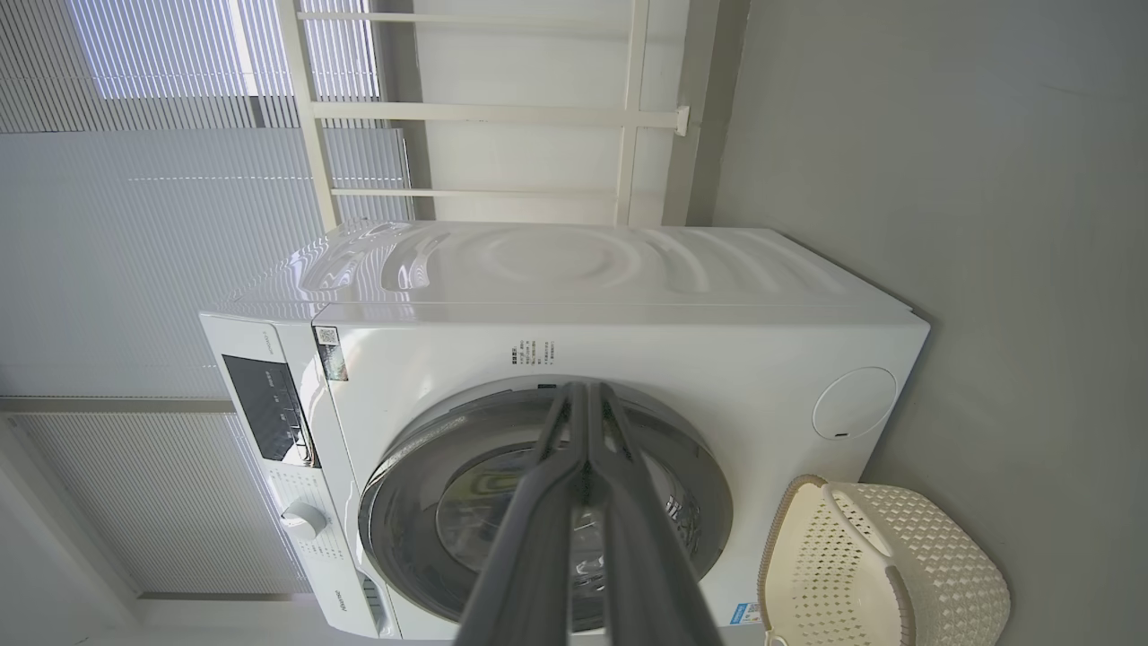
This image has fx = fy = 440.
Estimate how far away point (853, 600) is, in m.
0.607
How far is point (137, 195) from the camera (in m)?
1.111
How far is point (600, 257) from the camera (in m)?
0.611
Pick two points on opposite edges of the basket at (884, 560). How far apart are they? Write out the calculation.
Real span ≈ 27.3 cm
Endpoints: (762, 560), (989, 560)
Span in the image = 989 − 762 = 227 px
